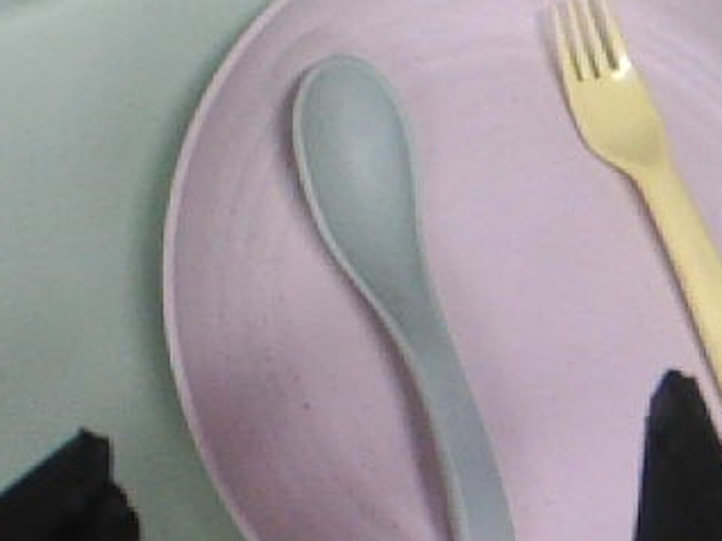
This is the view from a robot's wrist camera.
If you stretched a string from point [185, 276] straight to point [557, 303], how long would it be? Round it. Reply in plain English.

Point [185, 276] and point [557, 303] sit about 11cm from each other.

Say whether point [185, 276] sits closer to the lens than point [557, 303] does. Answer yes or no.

yes

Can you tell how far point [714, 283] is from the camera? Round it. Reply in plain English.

In this image, the depth of point [714, 283] is roughly 32cm.

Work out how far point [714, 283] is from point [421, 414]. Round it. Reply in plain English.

Between point [714, 283] and point [421, 414], the distance is 10cm.

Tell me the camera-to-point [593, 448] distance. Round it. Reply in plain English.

Seen from the camera, point [593, 448] lies at a depth of 31cm.

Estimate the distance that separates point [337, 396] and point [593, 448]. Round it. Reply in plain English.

Going straight from point [337, 396] to point [593, 448] covers 7cm.

